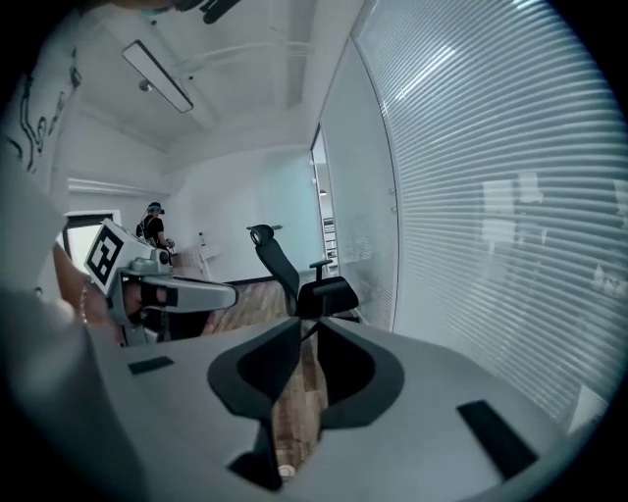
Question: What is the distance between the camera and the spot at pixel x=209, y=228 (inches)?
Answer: approximately 98.5 inches

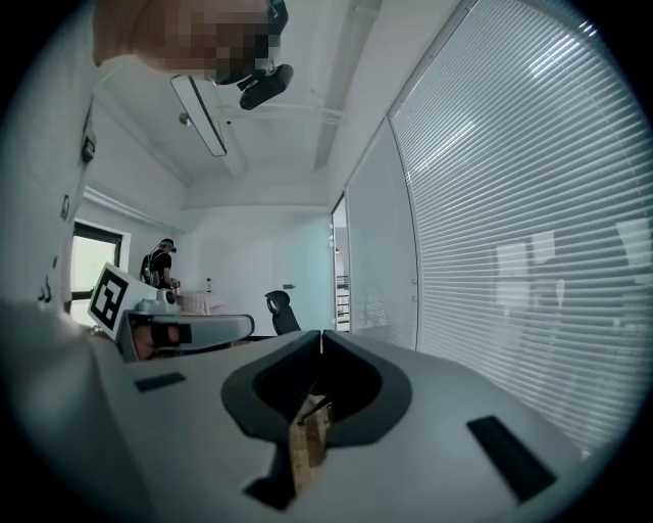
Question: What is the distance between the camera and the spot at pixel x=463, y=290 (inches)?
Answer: approximately 19.6 inches

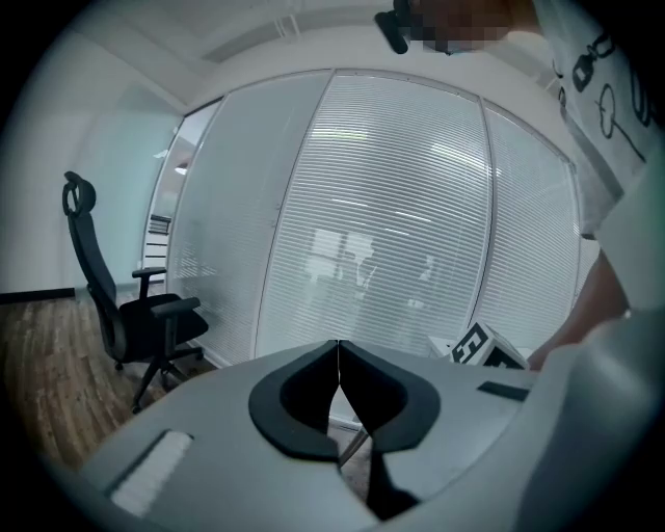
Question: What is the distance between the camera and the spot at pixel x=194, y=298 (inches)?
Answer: approximately 25.1 inches

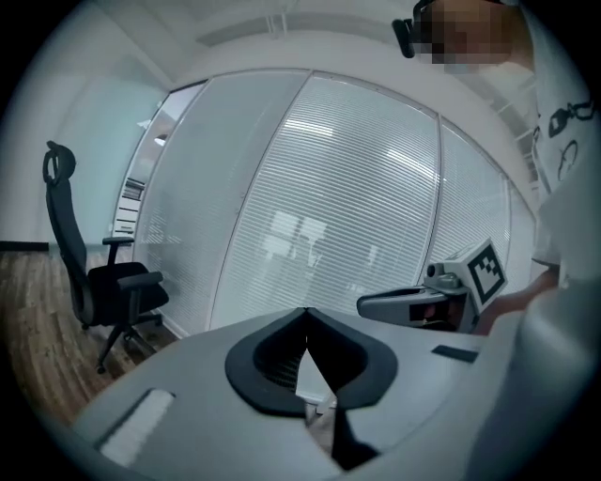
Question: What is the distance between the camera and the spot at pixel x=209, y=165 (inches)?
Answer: approximately 32.3 inches

